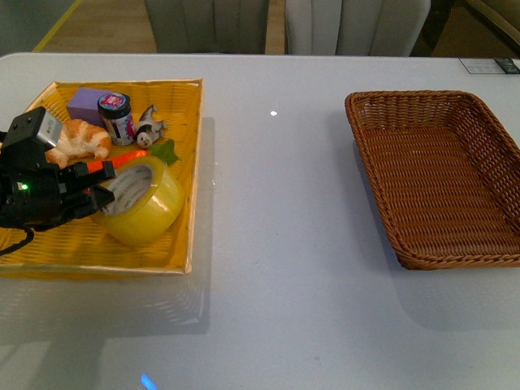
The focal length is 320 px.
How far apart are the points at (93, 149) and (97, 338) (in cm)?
30.1
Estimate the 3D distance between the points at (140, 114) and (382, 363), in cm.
54.2
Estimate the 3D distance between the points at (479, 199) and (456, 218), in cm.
6.7
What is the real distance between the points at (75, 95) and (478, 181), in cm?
71.9
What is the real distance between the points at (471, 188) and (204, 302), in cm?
45.4
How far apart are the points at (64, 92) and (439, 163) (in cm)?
70.3
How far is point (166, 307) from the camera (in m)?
0.403
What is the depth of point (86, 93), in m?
0.579
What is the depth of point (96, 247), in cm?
45.1
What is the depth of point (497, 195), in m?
0.496
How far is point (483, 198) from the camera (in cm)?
50.1
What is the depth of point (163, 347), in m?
0.383
